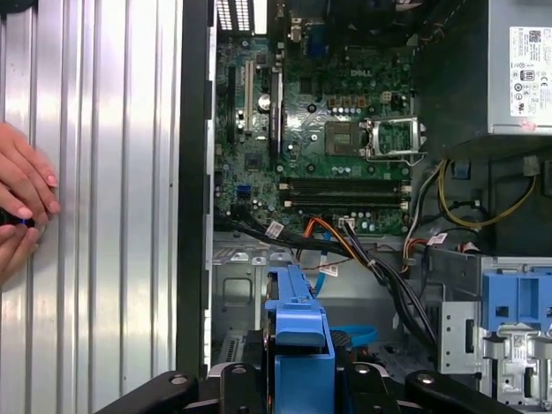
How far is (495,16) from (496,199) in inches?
8.81

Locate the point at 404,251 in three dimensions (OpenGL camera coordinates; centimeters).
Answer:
(15.5, -5.4, -42.5)

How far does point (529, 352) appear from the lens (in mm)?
294

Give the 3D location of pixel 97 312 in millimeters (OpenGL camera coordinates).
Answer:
(-228, -136, -440)

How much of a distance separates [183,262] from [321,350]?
0.167 m

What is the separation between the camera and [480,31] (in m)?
0.314

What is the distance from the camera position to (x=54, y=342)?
17.21 inches

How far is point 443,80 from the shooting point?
1.235 feet

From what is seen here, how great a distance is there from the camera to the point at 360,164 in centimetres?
43.8

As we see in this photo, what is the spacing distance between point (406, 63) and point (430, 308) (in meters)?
0.303

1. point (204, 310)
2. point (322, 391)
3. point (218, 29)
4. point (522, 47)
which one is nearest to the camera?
point (322, 391)

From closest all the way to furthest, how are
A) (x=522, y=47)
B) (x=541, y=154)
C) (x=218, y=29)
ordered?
1. (x=522, y=47)
2. (x=541, y=154)
3. (x=218, y=29)

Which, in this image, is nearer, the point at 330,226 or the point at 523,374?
the point at 523,374

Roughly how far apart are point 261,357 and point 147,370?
38.4 cm

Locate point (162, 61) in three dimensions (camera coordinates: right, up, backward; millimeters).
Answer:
(-148, 189, -453)

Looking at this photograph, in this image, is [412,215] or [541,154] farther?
[412,215]

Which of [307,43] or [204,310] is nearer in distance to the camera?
[204,310]

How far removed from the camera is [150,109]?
1.478 ft

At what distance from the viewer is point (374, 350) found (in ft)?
1.449

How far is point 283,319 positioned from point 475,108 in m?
0.291

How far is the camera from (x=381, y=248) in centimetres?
44.2

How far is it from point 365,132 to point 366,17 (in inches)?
5.35

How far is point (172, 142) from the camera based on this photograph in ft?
1.478
